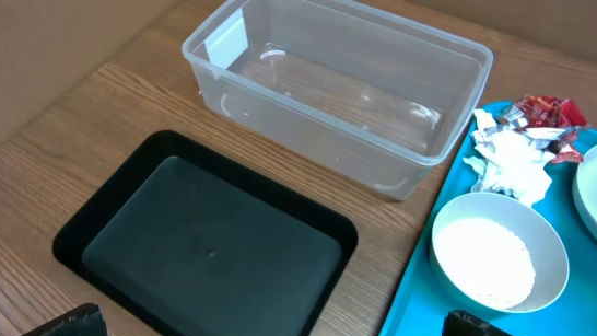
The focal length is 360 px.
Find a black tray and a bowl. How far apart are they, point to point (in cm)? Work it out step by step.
Black tray: at (215, 252), depth ≈ 39.0 cm
Bowl: at (488, 206), depth ≈ 37.1 cm
Offset in the image plane ≈ 29.3 cm
Depth offset = 39.0 - 37.1 = 1.9 cm
Distance = √(offset in the image plane² + depth offset²) = √(29.3² + 1.9²) = 29.4 cm
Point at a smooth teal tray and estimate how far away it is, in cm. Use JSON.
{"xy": [573, 329], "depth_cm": 33.6}
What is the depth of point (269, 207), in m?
0.41
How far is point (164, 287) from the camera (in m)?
0.37
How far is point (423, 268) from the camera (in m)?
0.37
